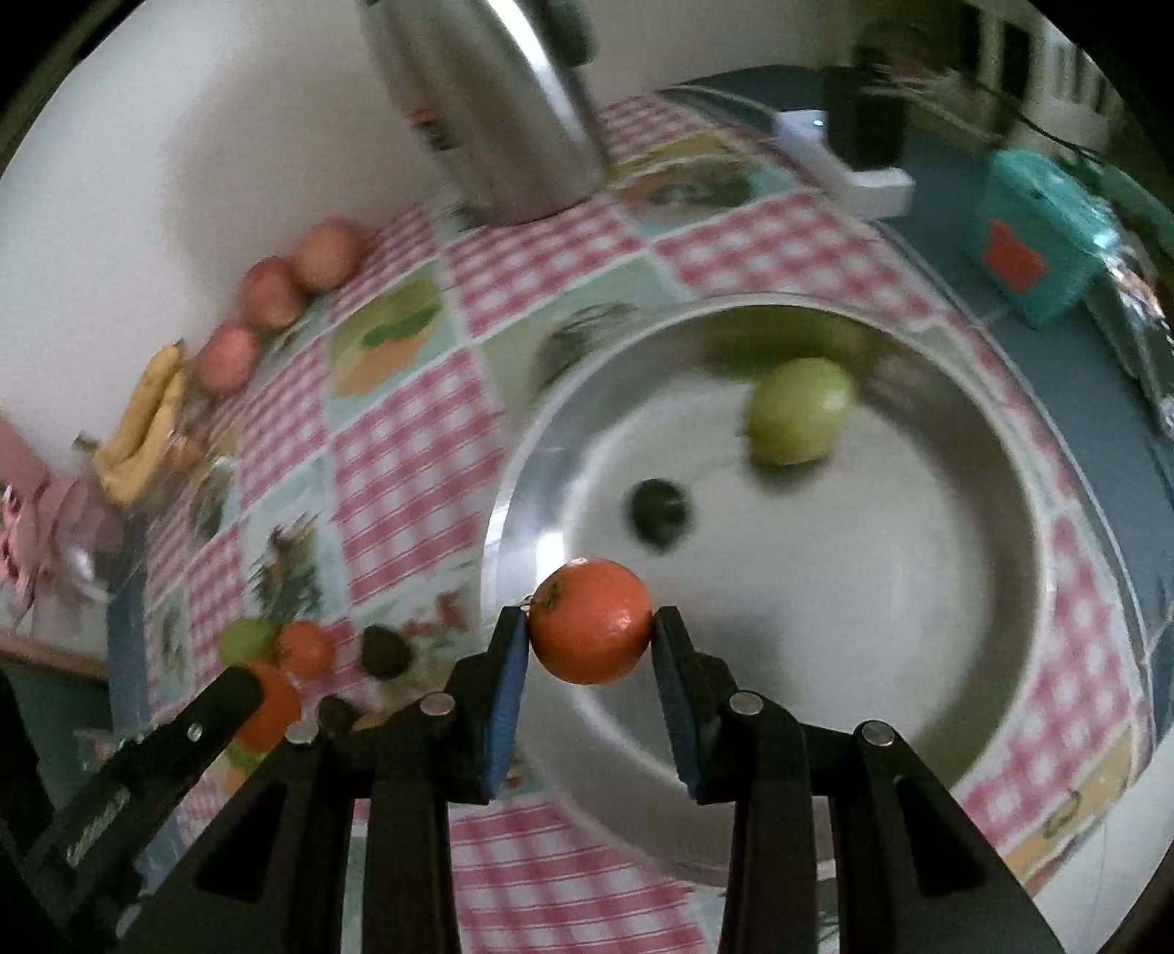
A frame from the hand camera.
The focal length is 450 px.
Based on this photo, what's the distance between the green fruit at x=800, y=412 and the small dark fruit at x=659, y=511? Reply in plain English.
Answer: The green fruit at x=800, y=412 and the small dark fruit at x=659, y=511 sit about 2.7 in from each other.
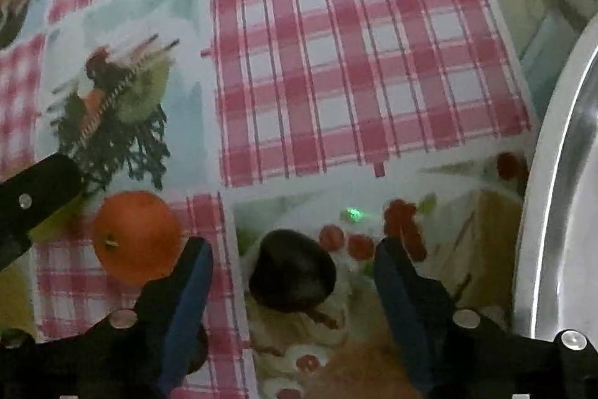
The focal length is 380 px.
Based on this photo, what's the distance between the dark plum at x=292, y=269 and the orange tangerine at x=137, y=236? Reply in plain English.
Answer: The dark plum at x=292, y=269 and the orange tangerine at x=137, y=236 sit about 2.3 in from each other.
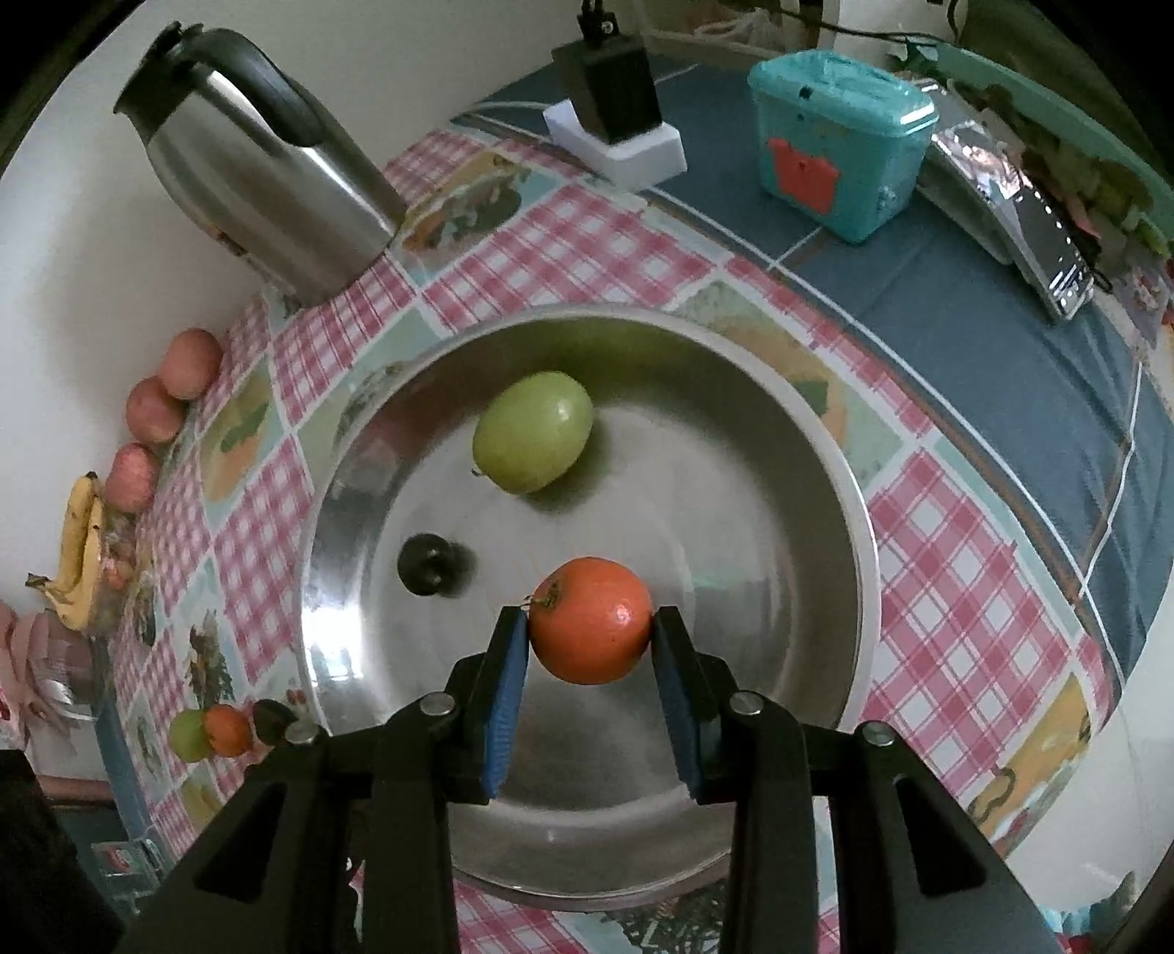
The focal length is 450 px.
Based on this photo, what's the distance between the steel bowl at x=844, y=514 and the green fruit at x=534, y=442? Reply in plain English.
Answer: The steel bowl at x=844, y=514 and the green fruit at x=534, y=442 sit about 4.3 in from each other.
